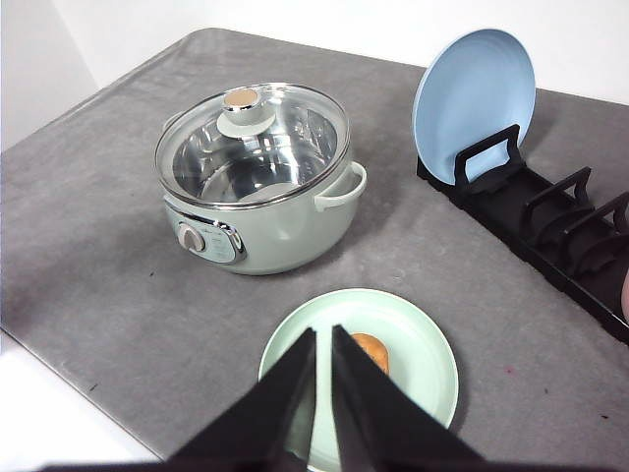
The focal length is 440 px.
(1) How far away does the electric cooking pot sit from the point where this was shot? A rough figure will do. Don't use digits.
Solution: twenty-five inches
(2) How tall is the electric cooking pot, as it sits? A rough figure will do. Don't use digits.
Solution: eight inches
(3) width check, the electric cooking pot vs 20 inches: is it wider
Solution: no
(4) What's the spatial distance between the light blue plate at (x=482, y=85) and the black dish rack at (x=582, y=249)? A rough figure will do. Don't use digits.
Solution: ten inches
